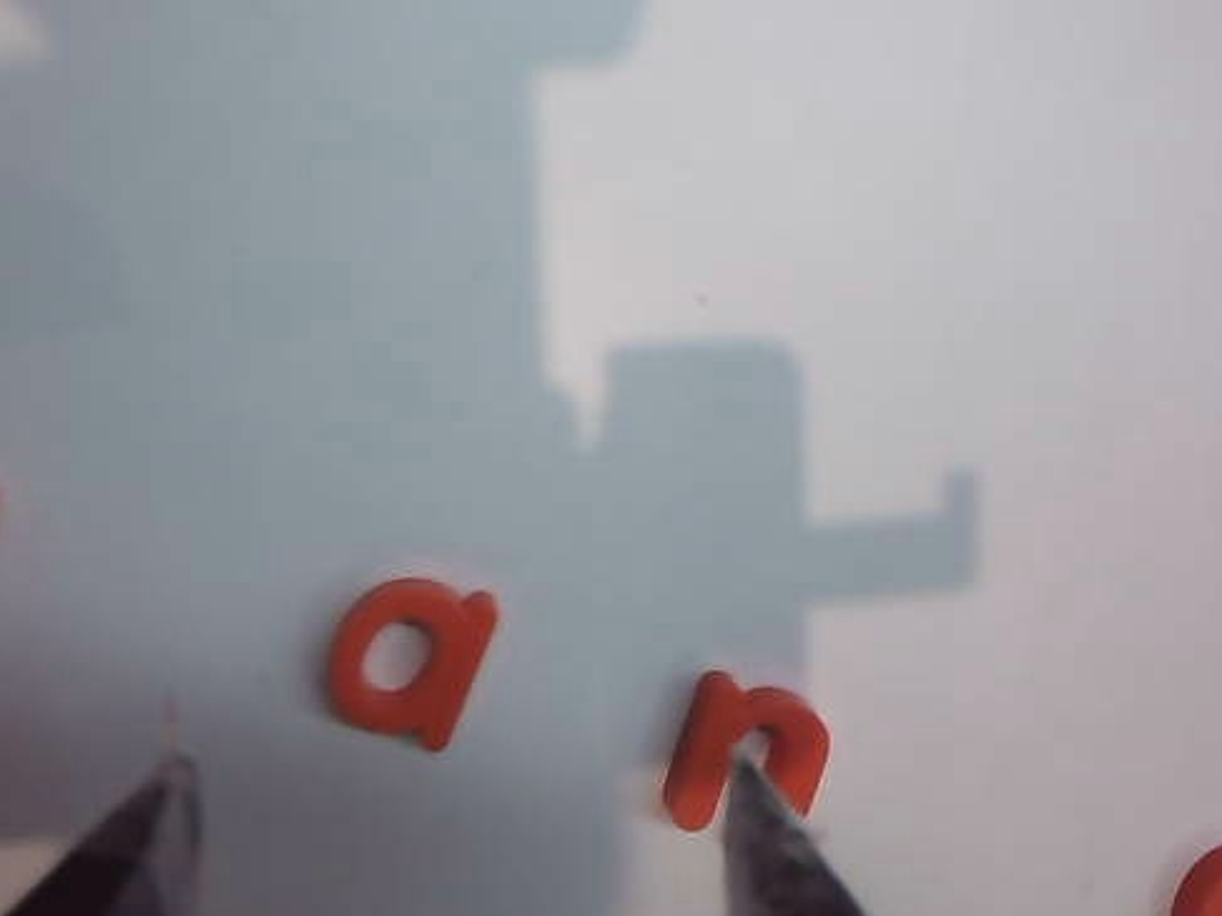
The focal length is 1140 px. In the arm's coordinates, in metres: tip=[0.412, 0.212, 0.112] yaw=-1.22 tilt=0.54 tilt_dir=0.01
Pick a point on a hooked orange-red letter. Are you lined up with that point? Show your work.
Hooked orange-red letter: pixel (460, 623)
Where the gripper would land: (413, 566)
Offset right in the picture ≈ 0.008 m
Offset up in the picture ≈ -0.008 m
Picture right, in the arm's axes = (cos(yaw), sin(yaw)) = (cos(-1.22), sin(-1.22)) = (0.344, -0.939)
Picture up, in the arm's axes = (-sin(yaw), cos(yaw)) = (0.939, 0.344)
Move = offset right × picture right + offset up × picture up = 0.008 × (0.344, -0.939) + (-0.008) × (0.939, 0.344) = (-0.005, -0.010) m
New position = tip + move = (0.412, 0.212) + (-0.005, -0.010) = (0.407, 0.202) m
Distance to move = √((-0.005)² + (-0.010)²) = 0.011 m
Lined up (within 0.02 m)? 0.011 < 0.02, so yes
